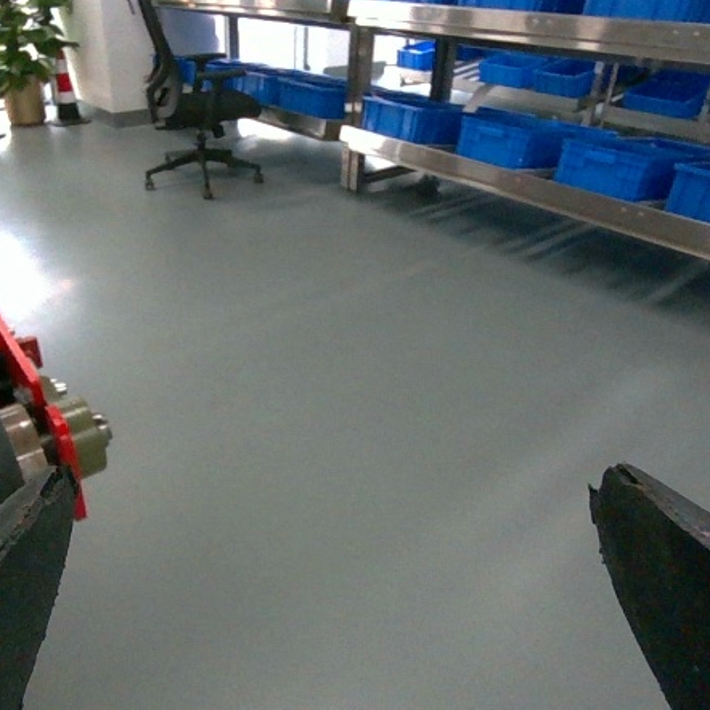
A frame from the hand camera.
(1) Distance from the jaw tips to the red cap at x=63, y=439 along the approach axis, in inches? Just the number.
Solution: 11.4
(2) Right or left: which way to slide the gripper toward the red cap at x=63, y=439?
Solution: left
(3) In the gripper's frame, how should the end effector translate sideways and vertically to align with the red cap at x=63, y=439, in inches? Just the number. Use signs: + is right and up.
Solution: [-6.5, -9.1]
